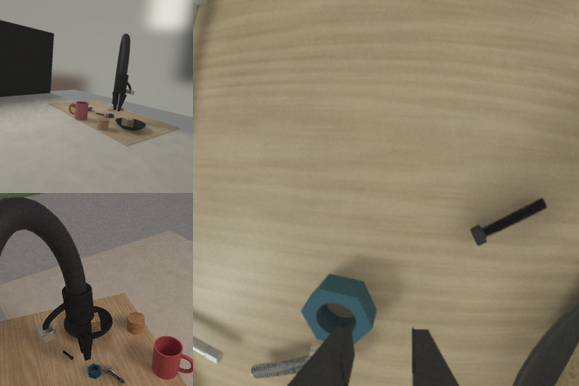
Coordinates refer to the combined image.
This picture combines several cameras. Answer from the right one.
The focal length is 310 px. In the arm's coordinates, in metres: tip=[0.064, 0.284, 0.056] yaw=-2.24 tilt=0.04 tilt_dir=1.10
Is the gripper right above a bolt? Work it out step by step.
Bolt: at (506, 221)
Spot straight below the gripper: (392, 285)
Offset right in the picture ≈ 0.054 m
Offset up in the picture ≈ 0.036 m
Picture right, in the arm's axes = (cos(yaw), sin(yaw)) = (cos(-2.24), sin(-2.24)) = (-0.620, -0.784)
Picture up, in the arm's axes = (-sin(yaw), cos(yaw)) = (0.784, -0.620)
Move = offset right · picture right + offset up · picture up = 0.054 · (-0.620, -0.784) + 0.036 · (0.784, -0.620) = (-0.005, -0.065) m
New position = tip + move = (0.064, 0.284) + (-0.005, -0.065) = (0.059, 0.219) m
Length of the move = √((-0.005)² + (-0.065)²) = 0.065 m
Lined up (within 0.02 m)? 0.065 ≥ 0.02, so no
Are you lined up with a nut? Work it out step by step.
Nut: at (343, 295)
Spot straight below the gripper: (392, 285)
Offset right in the picture ≈ -0.021 m
Offset up in the picture ≈ 0.002 m
Picture right, in the arm's axes = (cos(yaw), sin(yaw)) = (cos(-2.24), sin(-2.24)) = (-0.620, -0.784)
Picture up, in the arm's axes = (-sin(yaw), cos(yaw)) = (0.784, -0.620)
Move = offset right · picture right + offset up · picture up = -0.021 · (-0.620, -0.784) + 0.002 · (0.784, -0.620) = (0.015, 0.015) m
New position = tip + move = (0.064, 0.284) + (0.015, 0.015) = (0.079, 0.299) m
Length of the move = √(0.015² + 0.015²) = 0.021 m
Lined up (within 0.02 m)? 0.021 ≥ 0.02, so no
